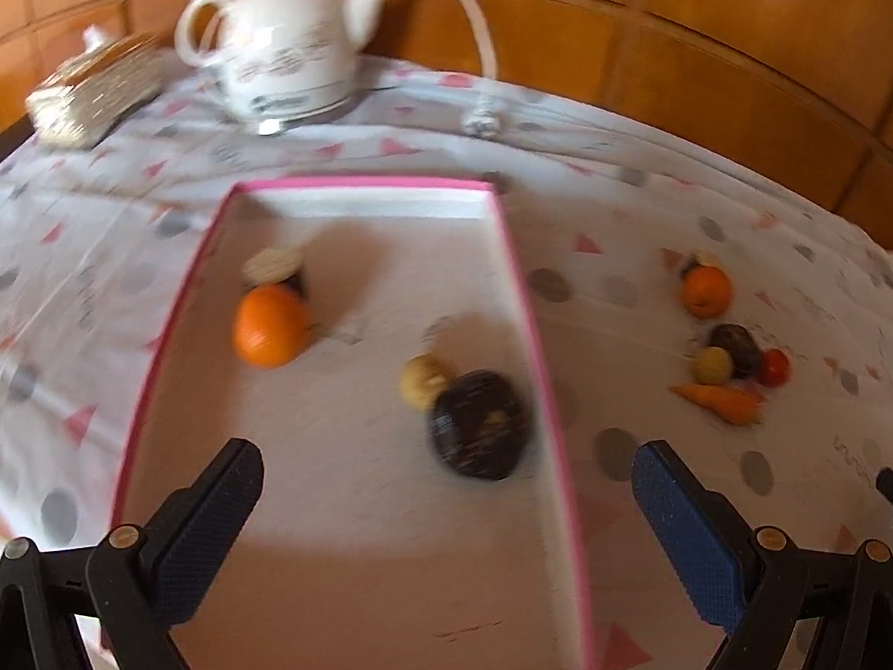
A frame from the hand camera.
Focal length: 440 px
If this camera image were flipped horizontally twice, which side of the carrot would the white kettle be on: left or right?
left
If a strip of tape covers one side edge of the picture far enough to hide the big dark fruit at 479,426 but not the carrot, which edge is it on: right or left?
left
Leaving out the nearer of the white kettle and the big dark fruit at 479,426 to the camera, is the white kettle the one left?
yes
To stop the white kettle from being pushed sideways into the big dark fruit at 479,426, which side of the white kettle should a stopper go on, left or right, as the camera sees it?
right
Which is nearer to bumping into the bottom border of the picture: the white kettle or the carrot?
the carrot
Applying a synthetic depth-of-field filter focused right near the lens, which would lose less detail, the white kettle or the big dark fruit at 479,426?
the big dark fruit
